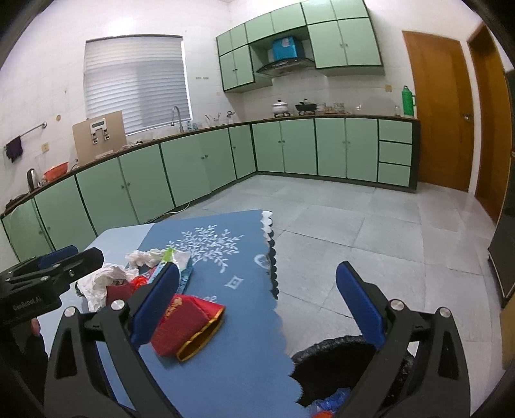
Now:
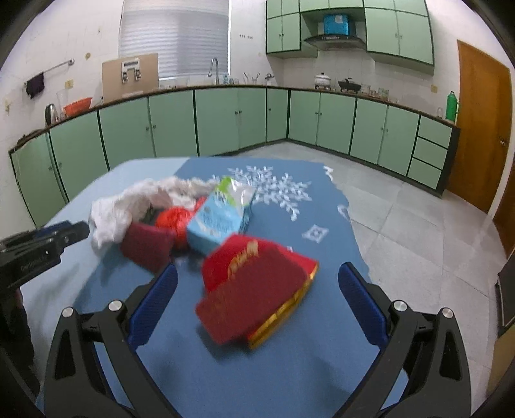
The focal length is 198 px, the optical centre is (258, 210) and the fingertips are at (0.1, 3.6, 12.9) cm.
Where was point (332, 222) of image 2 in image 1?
[248, 272]
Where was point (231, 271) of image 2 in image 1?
[166, 316]
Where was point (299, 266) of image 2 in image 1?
[204, 312]
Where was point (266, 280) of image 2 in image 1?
[183, 320]
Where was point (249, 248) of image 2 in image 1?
[176, 302]
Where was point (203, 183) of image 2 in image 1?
[158, 252]
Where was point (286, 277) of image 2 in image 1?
[193, 318]
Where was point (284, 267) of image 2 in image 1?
[194, 313]
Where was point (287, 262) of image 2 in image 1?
[197, 310]
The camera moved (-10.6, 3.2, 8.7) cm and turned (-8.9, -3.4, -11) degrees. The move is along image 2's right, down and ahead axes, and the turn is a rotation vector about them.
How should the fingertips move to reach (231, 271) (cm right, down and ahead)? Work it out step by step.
In image 1: (166, 316)
Lens distortion: too large to triangulate
Estimated depth: about 14.8 cm
Right of the camera: about -2.1 cm
Down from the camera: about 4.8 cm
From the fingertips = (right, down, depth) - fingertips = (-2.1, 4.8, 14.8) - (0.1, 3.6, 12.9) = (-2.2, 1.2, 1.9) cm
Between the fingers? no
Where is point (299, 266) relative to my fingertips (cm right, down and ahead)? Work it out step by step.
In image 1: (204, 312)
Lens distortion: too large to triangulate
Estimated depth: about 14.0 cm
Right of the camera: about 3.0 cm
Down from the camera: about 4.2 cm
From the fingertips = (right, down, depth) - fingertips = (3.0, 4.2, 14.0) - (0.1, 3.6, 12.9) = (2.9, 0.6, 1.1) cm
Between the fingers? maybe
